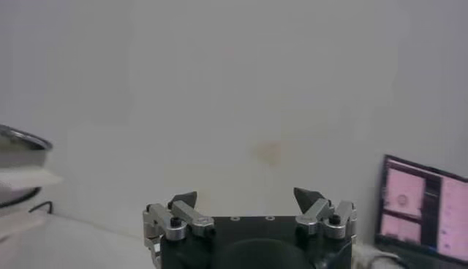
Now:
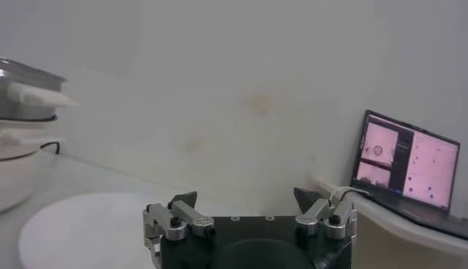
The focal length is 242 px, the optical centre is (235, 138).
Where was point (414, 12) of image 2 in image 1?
[427, 50]
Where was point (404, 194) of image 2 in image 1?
[440, 251]
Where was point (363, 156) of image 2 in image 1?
[385, 208]
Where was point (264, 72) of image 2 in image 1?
[271, 118]
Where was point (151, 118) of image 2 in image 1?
[151, 172]
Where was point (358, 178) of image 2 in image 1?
[383, 234]
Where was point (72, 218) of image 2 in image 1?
out of view
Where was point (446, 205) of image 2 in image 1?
out of view
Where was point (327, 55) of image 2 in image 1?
[338, 98]
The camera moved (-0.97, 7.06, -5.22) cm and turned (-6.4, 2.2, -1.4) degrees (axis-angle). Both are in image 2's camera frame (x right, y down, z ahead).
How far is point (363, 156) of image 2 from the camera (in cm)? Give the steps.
In image 1: (385, 208)
Lens distortion: small
With the camera's turn undone = (385, 208) rotated by (6.4, -2.2, 1.4) degrees = (367, 182)
Disparity in y = 182 - 156 = 26 px
Pixels from centre = 182 - 138 = 44 px
Depth = (focal length × move down - pixels from centre × move ahead) / disparity = (242 × 7.06 - 44 × (-5.22)) / 26 = (1708.52 - (-229.68)) / 26 = 1938.2 / 26 = 74.5 cm
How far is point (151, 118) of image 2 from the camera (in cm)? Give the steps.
In image 1: (151, 172)
Lens distortion: small
With the camera's turn undone = (151, 172) rotated by (6.4, -2.2, 1.4) degrees = (141, 143)
Disparity in y = 143 - 118 = 25 px
Pixels from centre = 143 - 138 = 5 px
Depth = (focal length × move down - pixels from centre × move ahead) / disparity = (242 × 7.06 - 5 × (-5.22)) / 25 = (1708.52 - (-26.1)) / 25 = 1734.62 / 25 = 69.4 cm
